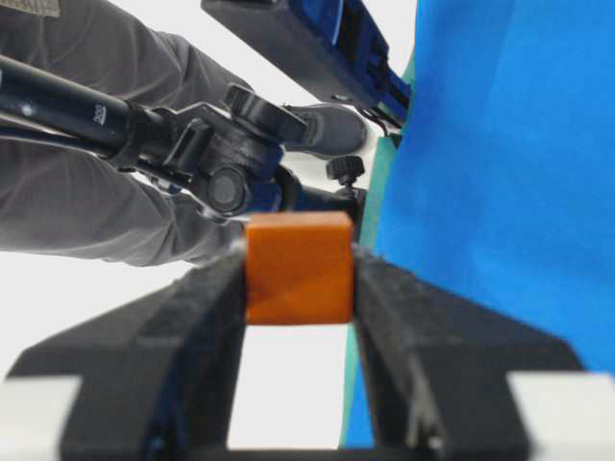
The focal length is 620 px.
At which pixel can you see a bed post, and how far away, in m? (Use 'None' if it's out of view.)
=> None
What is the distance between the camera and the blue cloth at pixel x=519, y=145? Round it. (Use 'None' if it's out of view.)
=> 0.38 m
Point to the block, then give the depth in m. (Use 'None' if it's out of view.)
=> x=297, y=267, 0.15 m
